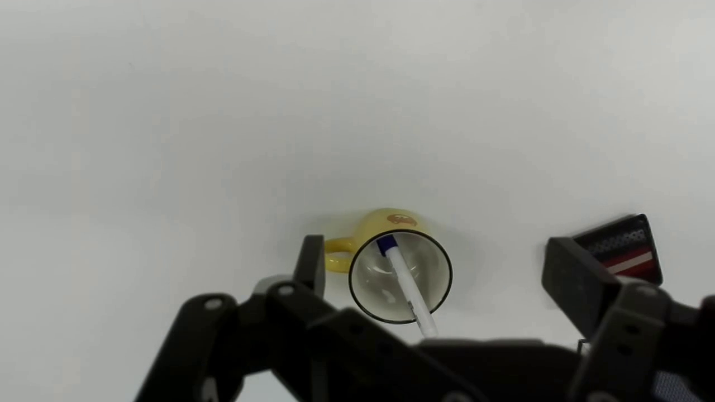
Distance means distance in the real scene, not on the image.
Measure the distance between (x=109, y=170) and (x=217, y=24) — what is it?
185mm

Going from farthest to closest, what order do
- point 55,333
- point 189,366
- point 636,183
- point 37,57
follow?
point 55,333 → point 636,183 → point 37,57 → point 189,366

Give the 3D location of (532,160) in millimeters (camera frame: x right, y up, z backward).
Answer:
(182, 45, -432)

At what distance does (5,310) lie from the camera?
463mm

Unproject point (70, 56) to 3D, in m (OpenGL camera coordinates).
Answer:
(-0.272, 0.138, -0.385)

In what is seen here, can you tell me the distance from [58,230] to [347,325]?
1.533ft

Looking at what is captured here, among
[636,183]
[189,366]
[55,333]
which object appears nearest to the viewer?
[189,366]

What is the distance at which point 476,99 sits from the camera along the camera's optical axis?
411mm

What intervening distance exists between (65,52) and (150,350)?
1.093 ft

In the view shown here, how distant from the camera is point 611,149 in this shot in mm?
431

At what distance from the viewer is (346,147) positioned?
42.1cm

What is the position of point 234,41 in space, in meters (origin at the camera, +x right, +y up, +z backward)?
(-0.118, 0.153, -0.387)

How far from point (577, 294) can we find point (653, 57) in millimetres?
387

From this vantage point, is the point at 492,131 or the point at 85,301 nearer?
the point at 492,131

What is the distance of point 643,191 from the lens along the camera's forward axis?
1.467ft

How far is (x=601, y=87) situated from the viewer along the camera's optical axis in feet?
1.35

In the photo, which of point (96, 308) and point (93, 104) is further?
point (96, 308)

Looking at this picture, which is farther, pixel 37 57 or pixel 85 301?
pixel 85 301

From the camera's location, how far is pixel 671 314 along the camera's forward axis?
0.11 metres

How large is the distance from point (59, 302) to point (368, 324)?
20.01 inches

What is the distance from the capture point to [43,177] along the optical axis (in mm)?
419

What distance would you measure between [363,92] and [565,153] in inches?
8.71

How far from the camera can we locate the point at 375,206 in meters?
0.44
